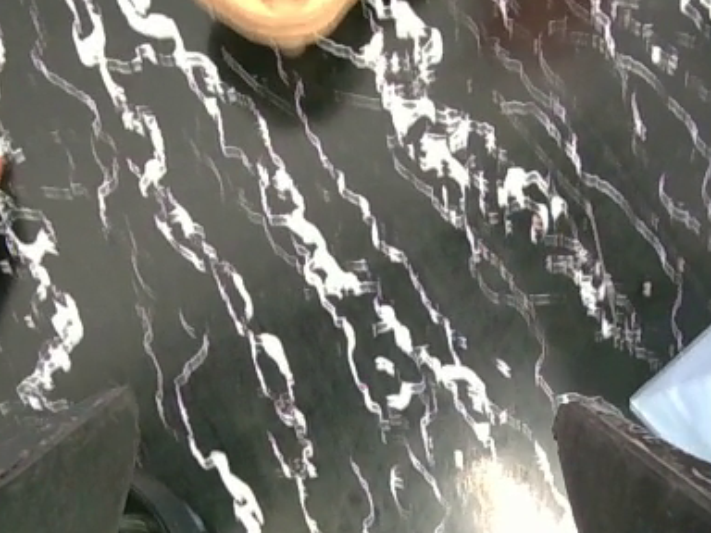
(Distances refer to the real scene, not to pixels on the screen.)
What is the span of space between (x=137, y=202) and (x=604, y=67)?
1.028 ft

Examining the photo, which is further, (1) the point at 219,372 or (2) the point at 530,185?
(2) the point at 530,185

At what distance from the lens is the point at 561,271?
439mm

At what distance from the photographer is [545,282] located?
437mm

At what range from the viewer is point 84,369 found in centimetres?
41.8

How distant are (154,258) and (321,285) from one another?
103mm

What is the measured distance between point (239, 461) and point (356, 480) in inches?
2.63

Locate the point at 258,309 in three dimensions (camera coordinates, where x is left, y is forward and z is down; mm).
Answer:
(58, 430, 26)

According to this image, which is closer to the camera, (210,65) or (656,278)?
(656,278)

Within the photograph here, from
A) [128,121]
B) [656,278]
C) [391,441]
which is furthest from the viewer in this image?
[128,121]

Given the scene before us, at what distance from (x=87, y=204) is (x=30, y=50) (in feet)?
0.388

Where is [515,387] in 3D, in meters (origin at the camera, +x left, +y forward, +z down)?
(-0.093, 0.417, 0.071)

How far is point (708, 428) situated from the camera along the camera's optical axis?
0.350 m

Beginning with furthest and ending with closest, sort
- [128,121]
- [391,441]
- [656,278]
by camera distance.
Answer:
[128,121] → [656,278] → [391,441]

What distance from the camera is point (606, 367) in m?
0.421

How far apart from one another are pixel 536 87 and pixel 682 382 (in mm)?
214

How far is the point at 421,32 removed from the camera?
490mm

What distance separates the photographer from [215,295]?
433 millimetres

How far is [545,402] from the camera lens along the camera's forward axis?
0.414 m

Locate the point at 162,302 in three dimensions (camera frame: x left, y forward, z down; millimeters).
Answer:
(115, 431, 22)

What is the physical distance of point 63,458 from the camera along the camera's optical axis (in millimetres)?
108

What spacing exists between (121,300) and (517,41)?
305mm

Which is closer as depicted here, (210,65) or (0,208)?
(0,208)
